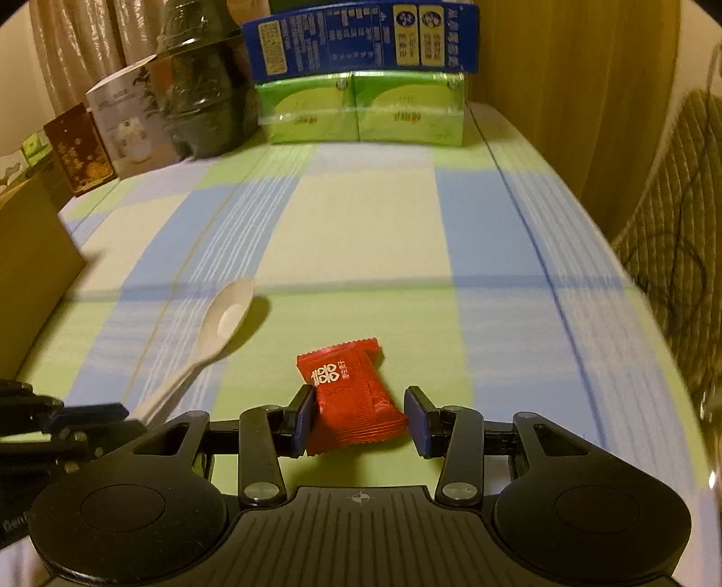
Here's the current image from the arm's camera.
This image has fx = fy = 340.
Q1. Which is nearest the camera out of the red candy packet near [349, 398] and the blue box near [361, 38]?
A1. red candy packet

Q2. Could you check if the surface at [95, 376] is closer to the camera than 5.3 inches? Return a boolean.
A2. false

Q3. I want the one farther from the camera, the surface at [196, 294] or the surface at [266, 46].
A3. surface at [266, 46]

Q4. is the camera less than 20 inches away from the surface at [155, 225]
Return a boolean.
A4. true

